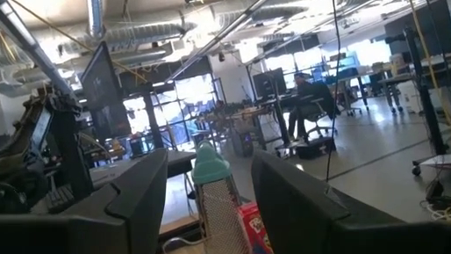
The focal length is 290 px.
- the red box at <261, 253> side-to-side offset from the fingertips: Right 10.9 centimeters.
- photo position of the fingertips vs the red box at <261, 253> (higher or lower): Higher.
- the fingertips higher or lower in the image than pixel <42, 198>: Higher.
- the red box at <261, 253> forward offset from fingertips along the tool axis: 25.3 centimeters.
